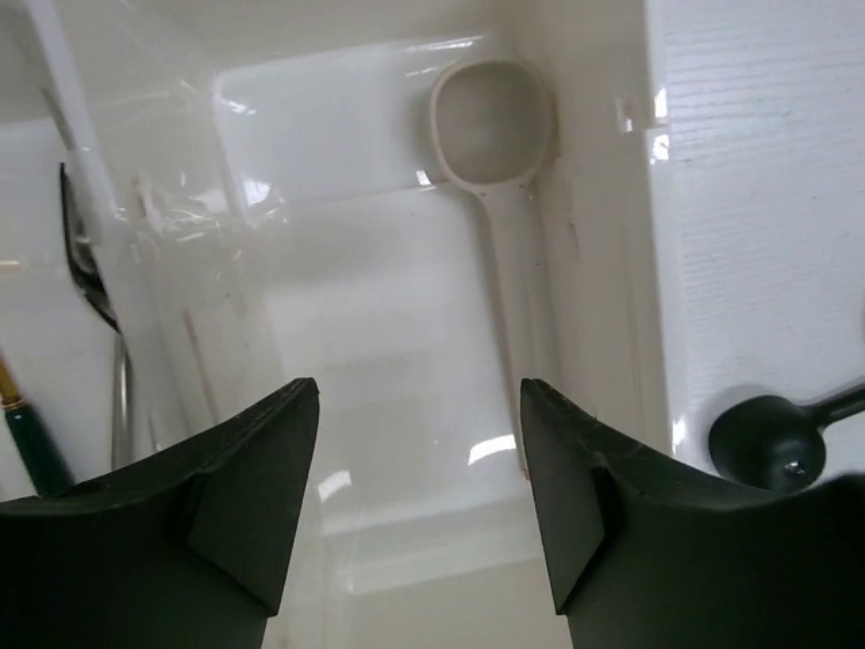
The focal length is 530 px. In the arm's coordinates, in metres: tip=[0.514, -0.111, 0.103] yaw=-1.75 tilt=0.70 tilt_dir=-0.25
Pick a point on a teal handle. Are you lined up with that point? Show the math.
Teal handle: at (34, 440)
Going straight down, the gripper lands at: (412, 334)
Gap right in the picture: about -0.161 m
Gap up in the picture: about -0.041 m
Picture right, in the arm's axes = (cos(yaw), sin(yaw)) = (cos(-1.75), sin(-1.75)) = (-0.178, -0.984)
Picture up, in the arm's axes = (-sin(yaw), cos(yaw)) = (0.984, -0.178)
Move = gap right * picture right + gap up * picture up = -0.161 * (-0.178, -0.984) + (-0.041) * (0.984, -0.178) = (-0.012, 0.166) m
Target = tip + move = (0.514, -0.111) + (-0.012, 0.166) = (0.502, 0.055) m
Distance to move = sqrt((-0.012)^2 + 0.166^2) = 0.166 m
Lined up (within 0.02 m)? 0.166 >= 0.02, so no
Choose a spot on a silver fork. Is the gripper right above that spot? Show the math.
Silver fork: at (88, 277)
Going straight down, the gripper lands at: (412, 334)
Gap right in the picture: about -0.131 m
Gap up in the picture: about 0.027 m
Picture right, in the arm's axes = (cos(yaw), sin(yaw)) = (cos(-1.75), sin(-1.75)) = (-0.178, -0.984)
Picture up, in the arm's axes = (-sin(yaw), cos(yaw)) = (0.984, -0.178)
Move = gap right * picture right + gap up * picture up = -0.131 * (-0.178, -0.984) + 0.027 * (0.984, -0.178) = (0.050, 0.124) m
Target = tip + move = (0.514, -0.111) + (0.050, 0.124) = (0.564, 0.013) m
Distance to move = sqrt(0.050^2 + 0.124^2) = 0.134 m
Lined up (within 0.02 m)? 0.134 >= 0.02, so no
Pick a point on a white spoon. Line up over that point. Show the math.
White spoon: at (493, 149)
Going straight down, the gripper lands at: (412, 334)
Gap right in the picture: about 0.035 m
Gap up in the picture: about 0.076 m
Picture right, in the arm's axes = (cos(yaw), sin(yaw)) = (cos(-1.75), sin(-1.75)) = (-0.178, -0.984)
Picture up, in the arm's axes = (-sin(yaw), cos(yaw)) = (0.984, -0.178)
Move = gap right * picture right + gap up * picture up = 0.035 * (-0.178, -0.984) + 0.076 * (0.984, -0.178) = (0.069, -0.048) m
Target = tip + move = (0.514, -0.111) + (0.069, -0.048) = (0.583, -0.159) m
Distance to move = sqrt(0.069^2 + (-0.048)^2) = 0.084 m
Lined up before moving (within 0.02 m)? 0.084 >= 0.02, so no
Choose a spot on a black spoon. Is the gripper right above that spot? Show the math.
Black spoon: at (767, 437)
Going straight down, the gripper lands at: (412, 334)
Gap right in the picture: about 0.159 m
Gap up in the picture: about -0.048 m
Picture right, in the arm's axes = (cos(yaw), sin(yaw)) = (cos(-1.75), sin(-1.75)) = (-0.178, -0.984)
Picture up, in the arm's axes = (-sin(yaw), cos(yaw)) = (0.984, -0.178)
Move = gap right * picture right + gap up * picture up = 0.159 * (-0.178, -0.984) + (-0.048) * (0.984, -0.178) = (-0.076, -0.148) m
Target = tip + move = (0.514, -0.111) + (-0.076, -0.148) = (0.438, -0.259) m
Distance to move = sqrt((-0.076)^2 + (-0.148)^2) = 0.166 m
Lined up (within 0.02 m)? 0.166 >= 0.02, so no
